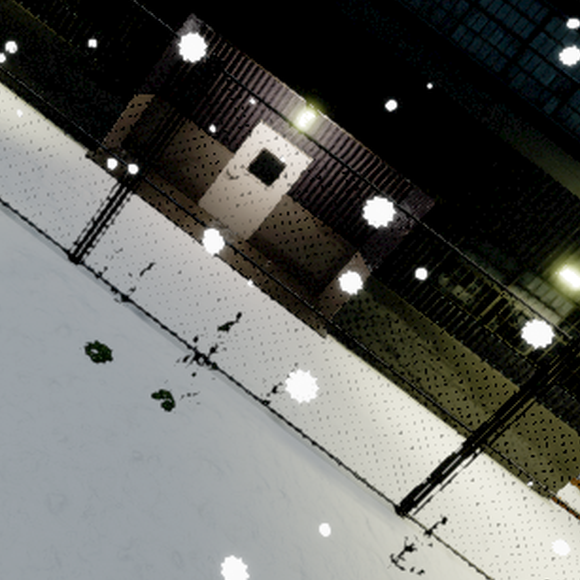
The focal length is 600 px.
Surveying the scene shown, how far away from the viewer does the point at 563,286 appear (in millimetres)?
12905

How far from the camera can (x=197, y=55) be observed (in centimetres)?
321

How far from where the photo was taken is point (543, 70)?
11766mm

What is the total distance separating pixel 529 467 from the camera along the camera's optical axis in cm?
1413

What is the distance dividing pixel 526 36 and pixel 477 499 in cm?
820

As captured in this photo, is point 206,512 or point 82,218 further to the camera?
point 82,218

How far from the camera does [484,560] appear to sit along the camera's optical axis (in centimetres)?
928

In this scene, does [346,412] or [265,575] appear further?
[346,412]

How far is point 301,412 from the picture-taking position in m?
8.81

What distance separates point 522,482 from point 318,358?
231 inches

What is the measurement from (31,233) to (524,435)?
11011 millimetres

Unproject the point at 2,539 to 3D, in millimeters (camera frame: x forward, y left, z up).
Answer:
(3740, 1845, -1583)

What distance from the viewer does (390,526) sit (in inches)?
314

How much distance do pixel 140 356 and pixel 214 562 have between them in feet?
8.18

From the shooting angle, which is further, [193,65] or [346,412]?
[193,65]

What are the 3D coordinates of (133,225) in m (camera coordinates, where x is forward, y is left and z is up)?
(10.10, 2.76, 1.12)

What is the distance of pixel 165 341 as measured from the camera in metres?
7.55

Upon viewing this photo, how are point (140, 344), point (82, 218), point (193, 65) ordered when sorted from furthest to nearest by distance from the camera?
point (193, 65) > point (82, 218) > point (140, 344)

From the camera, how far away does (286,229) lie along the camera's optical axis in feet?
47.5

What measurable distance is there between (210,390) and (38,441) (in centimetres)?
294

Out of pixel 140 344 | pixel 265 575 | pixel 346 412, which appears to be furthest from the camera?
pixel 346 412

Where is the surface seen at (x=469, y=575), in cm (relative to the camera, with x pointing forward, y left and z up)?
(852, -214, -354)

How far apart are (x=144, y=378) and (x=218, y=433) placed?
39.7 inches
